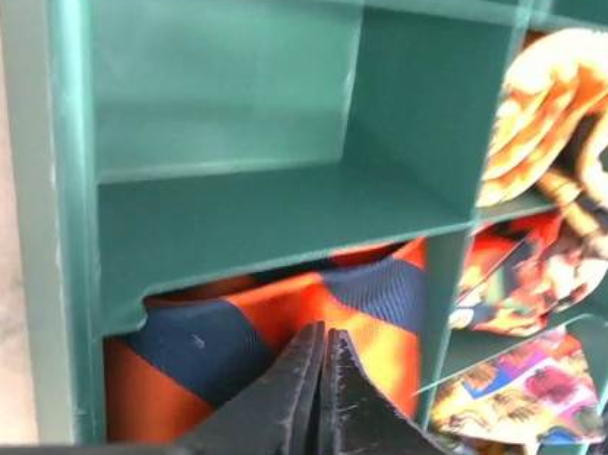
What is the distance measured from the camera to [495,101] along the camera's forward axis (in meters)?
0.156

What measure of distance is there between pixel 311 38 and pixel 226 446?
0.152 meters

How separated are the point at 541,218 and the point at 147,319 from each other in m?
0.142

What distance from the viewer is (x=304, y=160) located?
0.692 ft

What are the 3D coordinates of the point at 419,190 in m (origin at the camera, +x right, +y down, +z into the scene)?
(0.038, -0.012, 0.184)

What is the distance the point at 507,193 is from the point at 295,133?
7.7 centimetres

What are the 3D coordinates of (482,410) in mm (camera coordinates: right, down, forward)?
(63, 64, 194)

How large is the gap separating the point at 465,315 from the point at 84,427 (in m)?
0.132

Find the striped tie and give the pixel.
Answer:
[384, 310]

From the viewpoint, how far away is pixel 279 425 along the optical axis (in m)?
0.083

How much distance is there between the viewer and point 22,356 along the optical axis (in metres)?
0.177

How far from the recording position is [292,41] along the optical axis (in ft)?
0.624

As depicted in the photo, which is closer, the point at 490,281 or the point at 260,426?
the point at 260,426

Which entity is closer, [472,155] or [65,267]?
[65,267]

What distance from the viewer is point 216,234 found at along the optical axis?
142mm

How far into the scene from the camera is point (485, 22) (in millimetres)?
155

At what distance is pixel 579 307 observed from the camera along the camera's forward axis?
0.244 m

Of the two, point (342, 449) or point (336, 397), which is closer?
point (342, 449)
